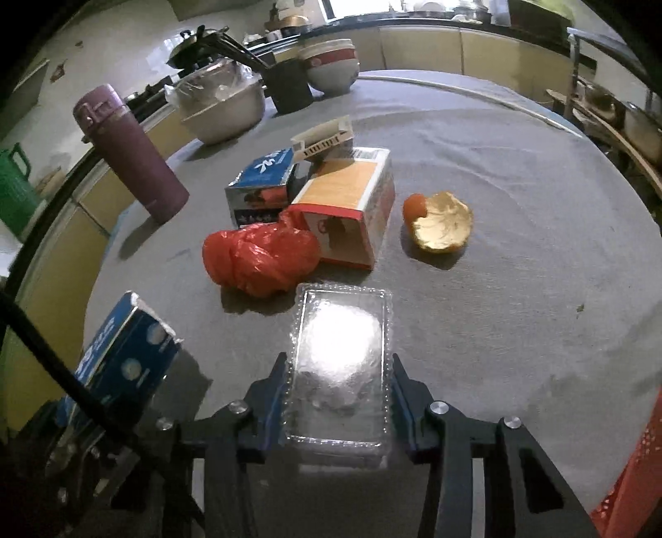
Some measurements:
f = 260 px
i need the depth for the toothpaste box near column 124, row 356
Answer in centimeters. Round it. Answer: I'd estimate 9 cm.
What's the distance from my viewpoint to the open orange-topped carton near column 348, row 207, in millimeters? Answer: 135 mm or so.
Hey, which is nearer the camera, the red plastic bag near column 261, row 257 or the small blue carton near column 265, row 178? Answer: The red plastic bag is nearer the lens.
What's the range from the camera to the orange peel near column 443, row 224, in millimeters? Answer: 152 mm, roughly.
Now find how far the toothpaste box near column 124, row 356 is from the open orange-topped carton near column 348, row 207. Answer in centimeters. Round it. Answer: Around 14 cm, point to point.
